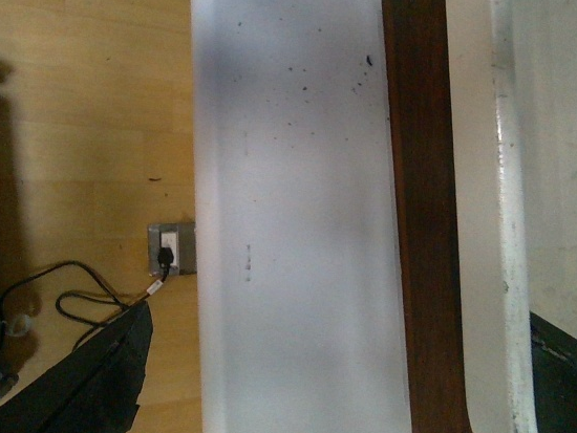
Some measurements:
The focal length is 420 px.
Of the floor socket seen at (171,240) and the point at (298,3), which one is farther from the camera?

The floor socket seen at (171,240).

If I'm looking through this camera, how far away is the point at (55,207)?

Around 88.1 centimetres.

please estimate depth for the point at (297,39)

Around 26.3 centimetres.

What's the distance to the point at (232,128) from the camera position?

Around 24.1 centimetres.

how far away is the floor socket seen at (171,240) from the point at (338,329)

Around 75.5 centimetres.

